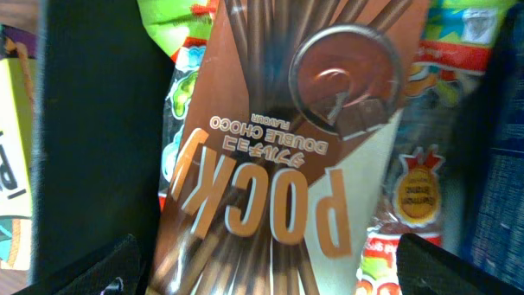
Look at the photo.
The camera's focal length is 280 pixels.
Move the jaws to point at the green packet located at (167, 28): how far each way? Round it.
4 cm left and 7 cm up in the gripper's frame.
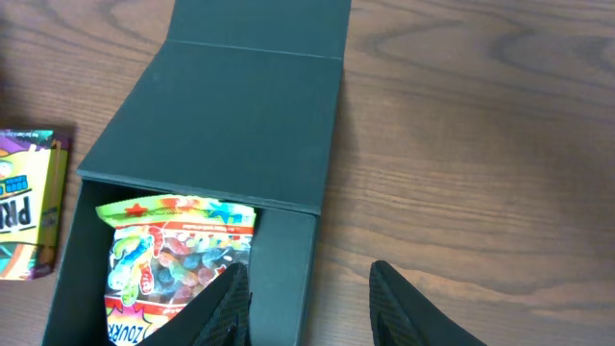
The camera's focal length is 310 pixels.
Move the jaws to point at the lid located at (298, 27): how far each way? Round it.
1 cm left and 7 cm up in the gripper's frame.
